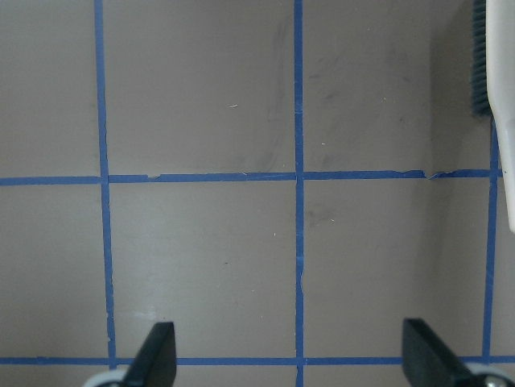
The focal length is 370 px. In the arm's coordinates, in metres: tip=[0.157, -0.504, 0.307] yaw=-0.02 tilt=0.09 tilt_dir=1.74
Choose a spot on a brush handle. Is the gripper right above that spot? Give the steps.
Brush handle: pixel (503, 68)
Going straight down, the gripper lands at: (275, 237)
Error right in the picture: about 0.242 m
Error up in the picture: about 0.182 m
Picture right, in the arm's axes = (cos(yaw), sin(yaw)) = (cos(-0.02), sin(-0.02)) = (1.000, -0.020)
Picture up, in the arm's axes = (-sin(yaw), cos(yaw)) = (0.020, 1.000)
Move = error right * picture right + error up * picture up = 0.242 * (1.000, -0.020) + 0.182 * (0.020, 1.000) = (0.246, 0.177) m
Goal = tip + move = (0.157, -0.504) + (0.246, 0.177) = (0.403, -0.327) m
Distance to move = sqrt(0.246^2 + 0.177^2) = 0.303 m
Lined up (within 0.02 m)? 0.303 >= 0.02, so no
